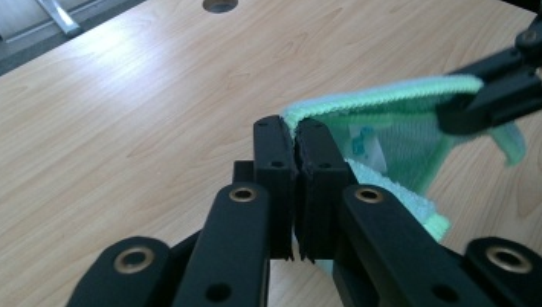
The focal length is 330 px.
1. Tell me the distance between the camera and point <301, 115>.
A) 24 centimeters B) 86 centimeters C) 45 centimeters D) 13 centimeters
D
2. Distance of point <54, 290> from the lens?
A) 25 centimeters B) 12 centimeters C) 6 centimeters D) 52 centimeters
A
3. What is the distance between the camera and point <414, 286>?
A) 9 centimeters B) 5 centimeters C) 14 centimeters D) 3 centimeters
B
4. Not the pixel distance, the real one: how far is point <153, 16> from point <54, 290>?
A) 16 centimeters B) 4 centimeters C) 35 centimeters D) 8 centimeters
C
5. How much depth separates point <522, 63> from point <467, 52>?
A) 38 centimeters B) 63 centimeters C) 23 centimeters
C
